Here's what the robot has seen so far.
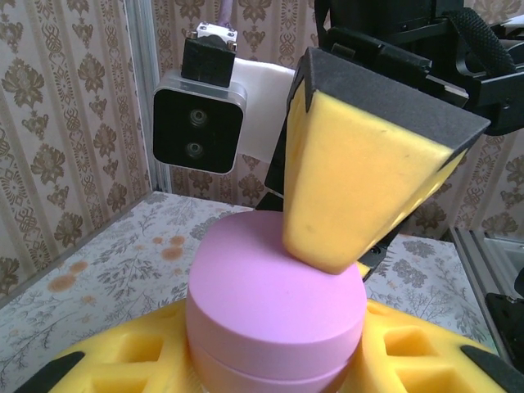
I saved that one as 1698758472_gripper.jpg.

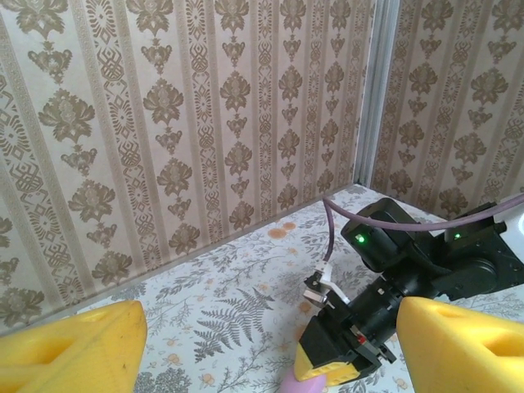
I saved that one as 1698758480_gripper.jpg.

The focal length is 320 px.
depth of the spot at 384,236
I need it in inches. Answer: About 13.6 inches
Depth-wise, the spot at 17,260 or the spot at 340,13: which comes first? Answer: The spot at 17,260
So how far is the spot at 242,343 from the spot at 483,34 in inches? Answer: About 29.1 inches
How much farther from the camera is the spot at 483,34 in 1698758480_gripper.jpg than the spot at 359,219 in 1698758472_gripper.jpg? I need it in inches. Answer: 22.3 inches
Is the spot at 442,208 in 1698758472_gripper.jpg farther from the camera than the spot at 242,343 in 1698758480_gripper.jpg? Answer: Yes
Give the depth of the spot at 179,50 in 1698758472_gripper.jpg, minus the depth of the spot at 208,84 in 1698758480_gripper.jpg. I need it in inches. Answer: 5.8 inches
